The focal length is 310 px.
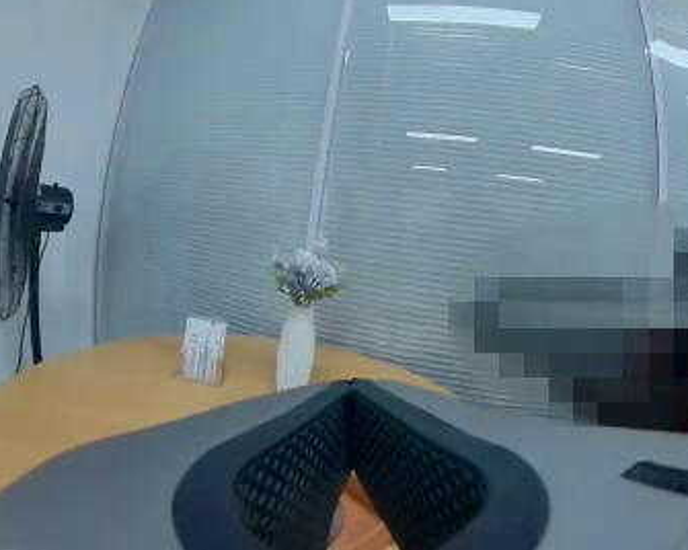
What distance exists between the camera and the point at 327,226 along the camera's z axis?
100.3cm

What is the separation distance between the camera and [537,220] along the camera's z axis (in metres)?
0.830

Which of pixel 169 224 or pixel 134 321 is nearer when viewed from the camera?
pixel 169 224

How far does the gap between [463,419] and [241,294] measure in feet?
3.639

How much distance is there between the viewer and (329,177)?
0.980 m

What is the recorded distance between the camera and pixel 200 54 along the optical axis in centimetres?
107.5

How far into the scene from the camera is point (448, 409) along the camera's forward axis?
8.9 cm

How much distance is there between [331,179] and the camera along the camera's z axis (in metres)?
0.980

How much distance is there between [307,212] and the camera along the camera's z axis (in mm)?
1009

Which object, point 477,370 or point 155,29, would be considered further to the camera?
point 155,29

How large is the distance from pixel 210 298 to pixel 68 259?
85.9 cm

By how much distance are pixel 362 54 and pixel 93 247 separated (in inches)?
61.22

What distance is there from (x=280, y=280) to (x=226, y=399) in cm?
28.6

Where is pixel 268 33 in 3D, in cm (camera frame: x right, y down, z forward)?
(-31.4, -94.0, 98.1)

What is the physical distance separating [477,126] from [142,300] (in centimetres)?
151.0

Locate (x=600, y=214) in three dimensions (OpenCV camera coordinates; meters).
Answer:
(0.793, -0.160, 0.774)

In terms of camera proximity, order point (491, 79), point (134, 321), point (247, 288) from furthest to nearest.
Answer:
point (134, 321)
point (247, 288)
point (491, 79)

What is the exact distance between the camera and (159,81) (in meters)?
1.147

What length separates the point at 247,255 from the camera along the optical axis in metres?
1.090

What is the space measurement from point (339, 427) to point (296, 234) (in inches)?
37.59

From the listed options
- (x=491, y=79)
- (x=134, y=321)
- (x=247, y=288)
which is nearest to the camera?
(x=491, y=79)

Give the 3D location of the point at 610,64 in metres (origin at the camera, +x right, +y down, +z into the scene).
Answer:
(0.910, -0.675, 0.685)

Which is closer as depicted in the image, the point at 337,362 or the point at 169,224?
the point at 337,362
